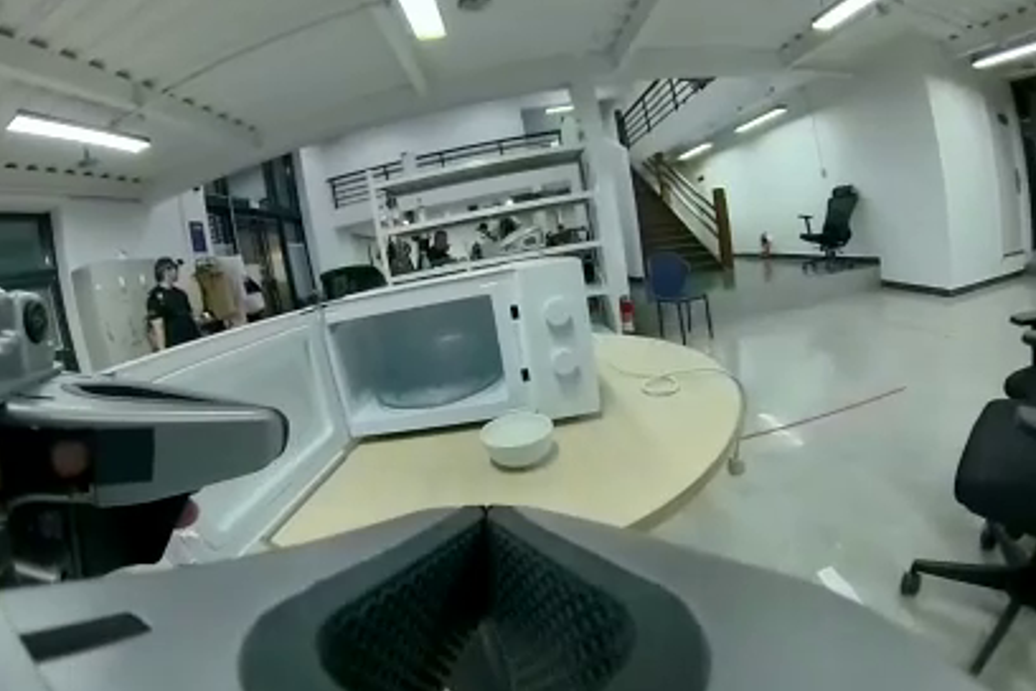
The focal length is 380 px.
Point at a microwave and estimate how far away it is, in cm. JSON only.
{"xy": [473, 346], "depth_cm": 87.0}
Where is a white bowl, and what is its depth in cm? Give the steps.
Pixel: (516, 443)
Edges: (483, 440), (552, 440)
Size in the image = 552 - 483 = 69 px
Physical size ≈ 9.2 cm
Distance from the camera = focal length · physical size / size in the image = 380 · 9.2 / 69 = 50.7 cm
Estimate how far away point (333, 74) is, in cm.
301.2
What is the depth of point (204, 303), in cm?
454.2
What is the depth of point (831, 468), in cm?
126.7
